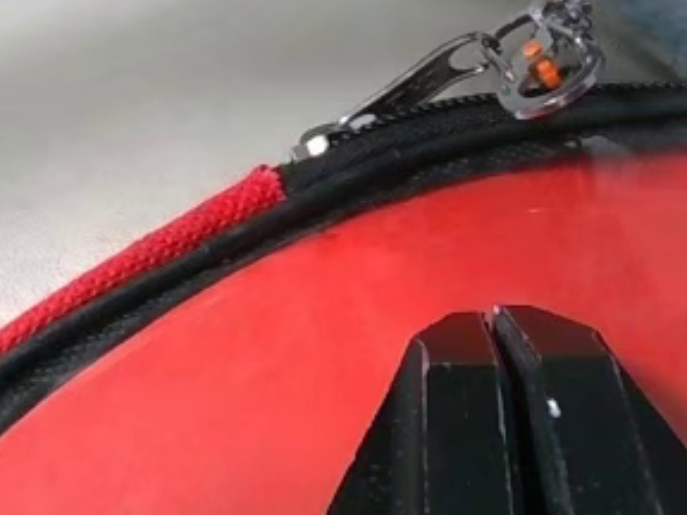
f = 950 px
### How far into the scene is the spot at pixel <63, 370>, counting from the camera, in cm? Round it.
11cm

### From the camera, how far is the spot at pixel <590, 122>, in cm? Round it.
12cm

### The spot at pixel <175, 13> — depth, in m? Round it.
0.17m

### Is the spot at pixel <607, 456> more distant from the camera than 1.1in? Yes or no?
yes

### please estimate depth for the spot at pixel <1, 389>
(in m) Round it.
0.12m

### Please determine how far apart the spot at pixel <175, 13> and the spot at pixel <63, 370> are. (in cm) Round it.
8cm

